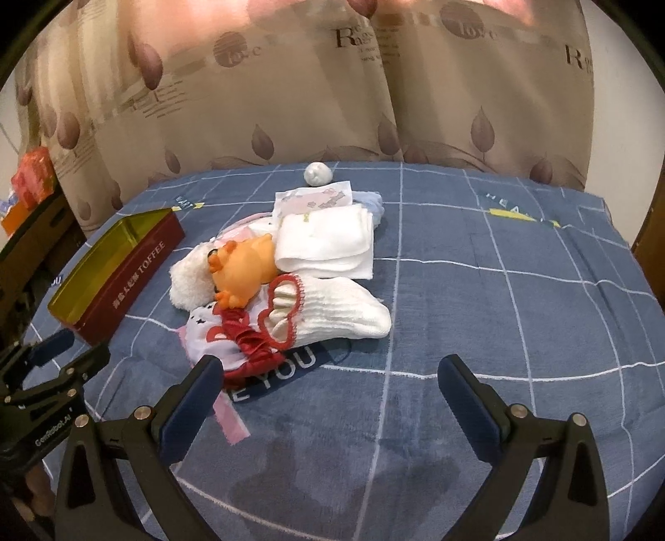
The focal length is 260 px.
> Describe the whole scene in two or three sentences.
A blue cloth with a grid of white lines covers a surface, and a pile of fabric items, including a white folded cloth and a sock-like piece with a red edge, sits on it with an orange toy. A dark red box with a gold interior is at the left, and a beige curtain with leaf prints hangs behind. Black gripper parts reach in from the bottom of the view.
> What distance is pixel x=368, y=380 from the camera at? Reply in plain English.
About 17 centimetres from the camera.
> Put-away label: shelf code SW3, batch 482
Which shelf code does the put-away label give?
Shelf code SW3
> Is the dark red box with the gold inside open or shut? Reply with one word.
Open
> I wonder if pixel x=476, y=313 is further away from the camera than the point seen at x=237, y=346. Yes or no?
yes
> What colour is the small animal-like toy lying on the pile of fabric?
The toy is orange.
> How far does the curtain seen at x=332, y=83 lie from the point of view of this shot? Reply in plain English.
The depth is 36 centimetres.
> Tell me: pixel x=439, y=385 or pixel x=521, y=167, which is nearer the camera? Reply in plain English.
Pixel x=439, y=385.
